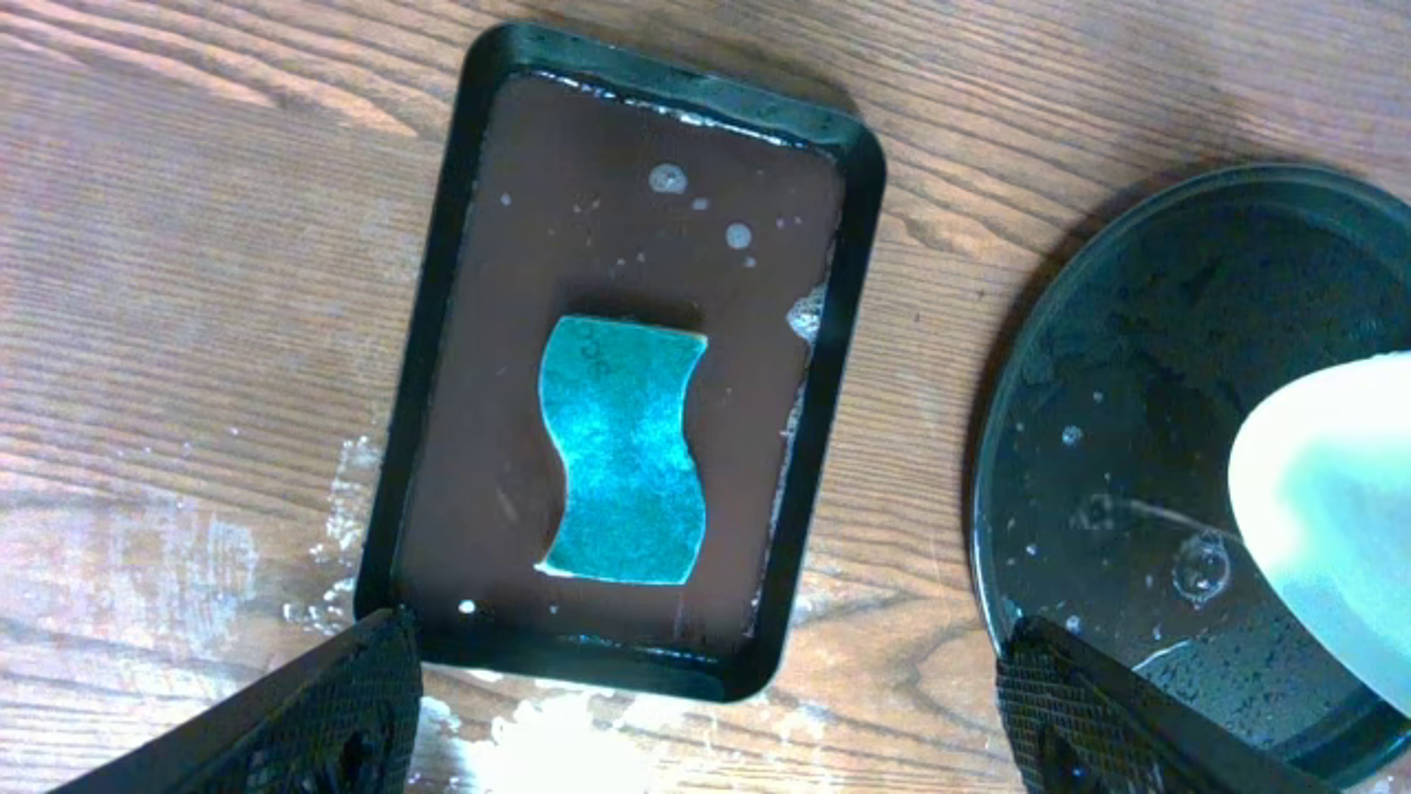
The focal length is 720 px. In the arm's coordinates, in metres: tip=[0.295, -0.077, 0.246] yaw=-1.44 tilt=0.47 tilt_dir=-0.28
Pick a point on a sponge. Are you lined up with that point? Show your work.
Sponge: pixel (625, 448)
Going straight down, the gripper lands at: (603, 453)
Gap right in the picture ≈ 0.010 m
Gap up in the picture ≈ 0.003 m
Picture right, in the arm's axes = (cos(yaw), sin(yaw)) = (cos(-1.44), sin(-1.44)) = (0.130, -0.991)
Picture up, in the arm's axes = (-sin(yaw), cos(yaw)) = (0.991, 0.130)
Move = gap right × picture right + gap up × picture up = 0.010 × (0.130, -0.991) + 0.003 × (0.991, 0.130) = (0.004, -0.010) m
New position = tip + move = (0.295, -0.077) + (0.004, -0.010) = (0.299, -0.087) m
Length of the move = √(0.004² + (-0.010)²) = 0.011 m
Lined up (within 0.02 m)? 0.011 < 0.02, so yes
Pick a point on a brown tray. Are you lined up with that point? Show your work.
Brown tray: pixel (660, 221)
Going straight down, the gripper lands at: (603, 453)
Gap right in the picture ≈ 0.027 m
Gap up in the picture ≈ 0.111 m
Picture right, in the arm's axes = (cos(yaw), sin(yaw)) = (cos(-1.44), sin(-1.44)) = (0.130, -0.991)
Picture up, in the arm's axes = (-sin(yaw), cos(yaw)) = (0.991, 0.130)
Move = gap right × picture right + gap up × picture up = 0.027 × (0.130, -0.991) + 0.111 × (0.991, 0.130) = (0.114, -0.012) m
New position = tip + move = (0.295, -0.077) + (0.114, -0.012) = (0.409, -0.089) m
Length of the move = √(0.114² + (-0.012)²) = 0.115 m
Lined up (within 0.02 m)? 0.115 ≥ 0.02, so no
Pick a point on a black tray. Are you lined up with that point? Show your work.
Black tray: pixel (1103, 398)
Going straight down, the gripper lands at: (603, 453)
Gap right in the picture ≈ 0.269 m
Gap up in the picture ≈ 0.029 m
Picture right, in the arm's axes = (cos(yaw), sin(yaw)) = (cos(-1.44), sin(-1.44)) = (0.130, -0.991)
Picture up, in the arm's axes = (-sin(yaw), cos(yaw)) = (0.991, 0.130)
Move = gap right × picture right + gap up × picture up = 0.269 × (0.130, -0.991) + 0.029 × (0.991, 0.130) = (0.064, -0.263) m
New position = tip + move = (0.295, -0.077) + (0.064, -0.263) = (0.359, -0.340) m
Length of the move = √(0.064² + (-0.263)²) = 0.271 m
Lined up (within 0.02 m)? 0.271 ≥ 0.02, so no
